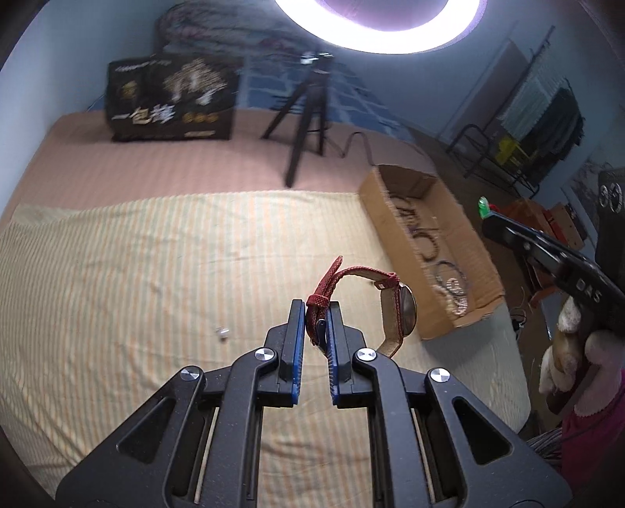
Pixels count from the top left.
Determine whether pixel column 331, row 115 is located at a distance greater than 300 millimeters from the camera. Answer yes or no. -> Yes
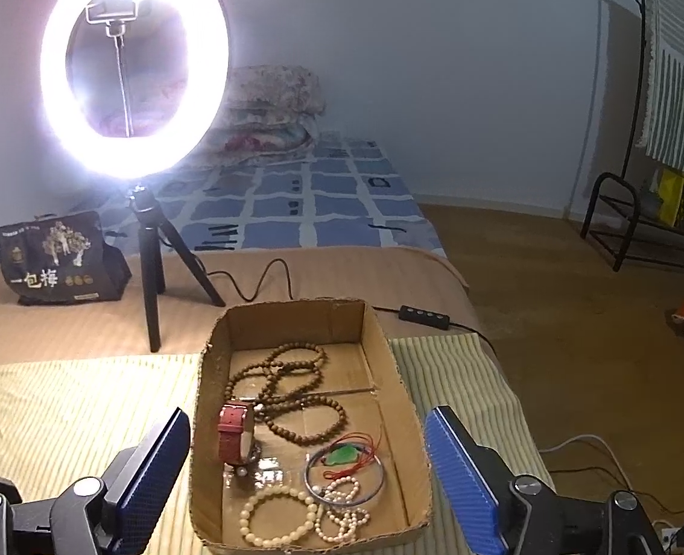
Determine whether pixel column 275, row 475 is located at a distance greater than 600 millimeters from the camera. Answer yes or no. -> No
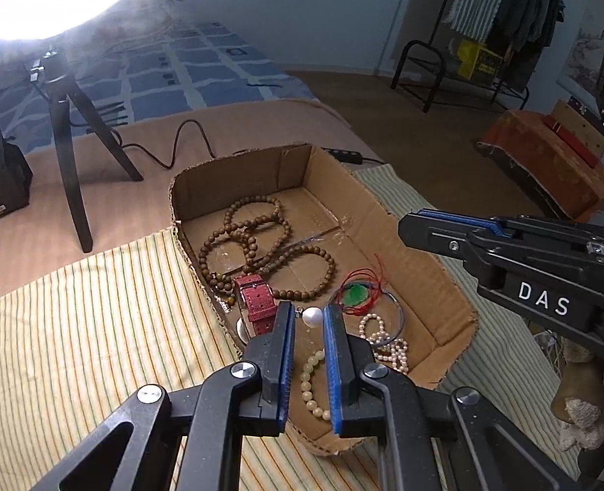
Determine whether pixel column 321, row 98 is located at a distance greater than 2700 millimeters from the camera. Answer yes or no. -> No
